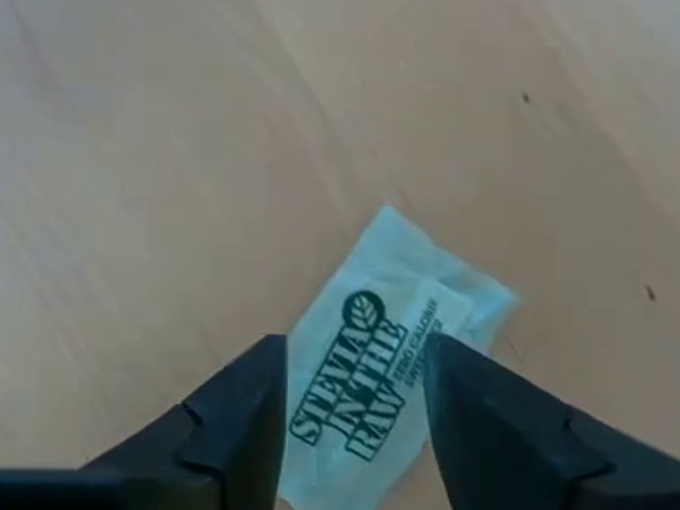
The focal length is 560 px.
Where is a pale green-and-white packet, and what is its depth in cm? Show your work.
Location: (387, 363)
Endpoints: (283, 496), (451, 254)
Size in the image = sqrt((451 - 283)^2 + (496 - 254)^2) = 295 px
True size ≈ 6.2 cm
Distance from the camera = focal length * true size / size in the image = 560 * 6.2 / 295 = 11.8 cm
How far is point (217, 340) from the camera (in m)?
0.12
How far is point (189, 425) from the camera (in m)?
0.07
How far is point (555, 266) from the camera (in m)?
0.12
